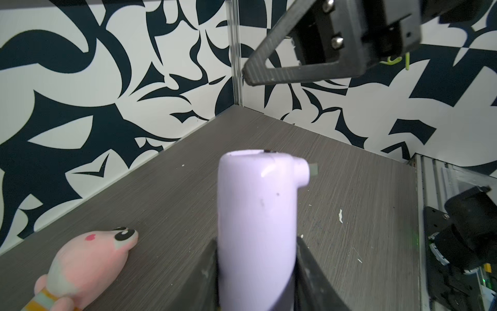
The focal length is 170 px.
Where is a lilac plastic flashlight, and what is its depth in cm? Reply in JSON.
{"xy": [261, 177], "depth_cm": 6.5}
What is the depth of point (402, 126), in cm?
56.6
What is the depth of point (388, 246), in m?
0.368
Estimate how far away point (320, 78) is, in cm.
12.0
